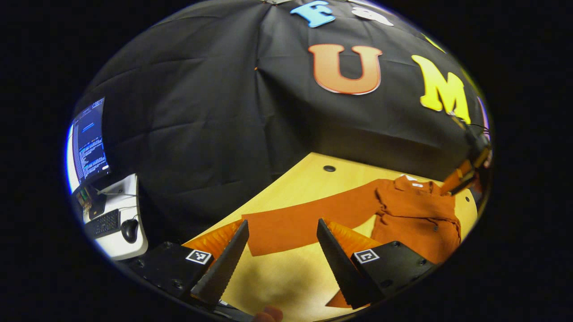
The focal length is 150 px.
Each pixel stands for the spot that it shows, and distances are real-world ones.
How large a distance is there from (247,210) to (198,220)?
1.747 ft

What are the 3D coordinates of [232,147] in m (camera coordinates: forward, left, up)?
(0.607, 0.239, 0.084)

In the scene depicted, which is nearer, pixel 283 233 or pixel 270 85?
pixel 283 233

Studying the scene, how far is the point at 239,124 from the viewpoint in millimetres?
580

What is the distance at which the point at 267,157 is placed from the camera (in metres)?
0.728

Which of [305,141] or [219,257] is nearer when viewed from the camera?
[219,257]

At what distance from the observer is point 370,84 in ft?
1.270

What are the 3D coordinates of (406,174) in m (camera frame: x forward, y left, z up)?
(0.481, -0.548, -0.053)

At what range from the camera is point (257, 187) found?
77.3cm

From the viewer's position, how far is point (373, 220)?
27.5cm

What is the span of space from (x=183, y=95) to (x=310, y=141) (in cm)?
61.1

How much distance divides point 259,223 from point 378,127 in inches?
21.51

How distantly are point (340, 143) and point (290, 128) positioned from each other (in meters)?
0.248

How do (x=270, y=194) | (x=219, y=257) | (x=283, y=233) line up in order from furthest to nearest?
1. (x=270, y=194)
2. (x=283, y=233)
3. (x=219, y=257)

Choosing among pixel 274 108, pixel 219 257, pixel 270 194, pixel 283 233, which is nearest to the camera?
pixel 219 257

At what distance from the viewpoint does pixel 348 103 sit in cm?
46.8

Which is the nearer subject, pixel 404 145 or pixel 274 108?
pixel 404 145

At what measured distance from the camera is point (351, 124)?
506mm

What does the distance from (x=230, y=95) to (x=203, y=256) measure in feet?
2.008

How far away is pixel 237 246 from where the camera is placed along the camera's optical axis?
0.099m

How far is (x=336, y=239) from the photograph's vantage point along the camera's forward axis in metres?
0.099

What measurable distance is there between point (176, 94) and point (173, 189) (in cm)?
47.3

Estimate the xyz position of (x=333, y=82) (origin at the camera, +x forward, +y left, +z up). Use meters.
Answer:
(0.453, -0.187, 0.359)
